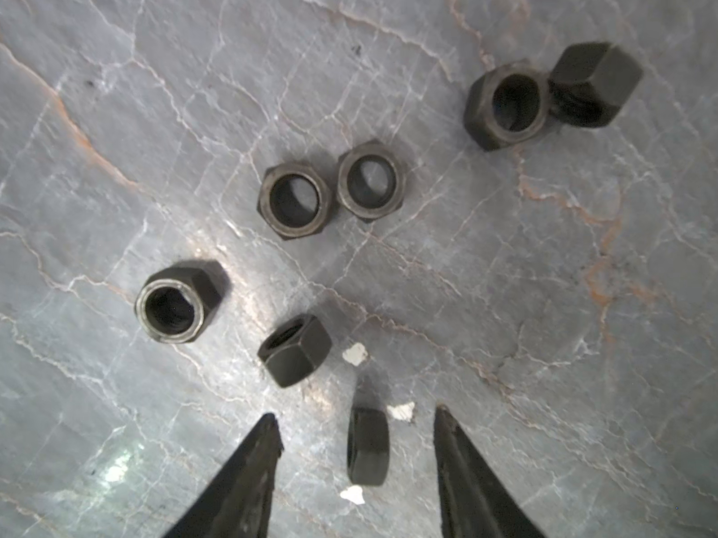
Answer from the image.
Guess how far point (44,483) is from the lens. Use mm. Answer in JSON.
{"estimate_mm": 114}
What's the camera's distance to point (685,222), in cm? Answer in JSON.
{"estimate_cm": 11}
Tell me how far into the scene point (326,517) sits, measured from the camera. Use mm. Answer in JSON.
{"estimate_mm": 129}
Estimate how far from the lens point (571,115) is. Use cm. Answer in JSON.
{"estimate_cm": 10}
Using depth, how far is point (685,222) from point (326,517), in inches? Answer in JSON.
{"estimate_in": 7}
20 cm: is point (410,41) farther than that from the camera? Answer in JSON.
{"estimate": false}
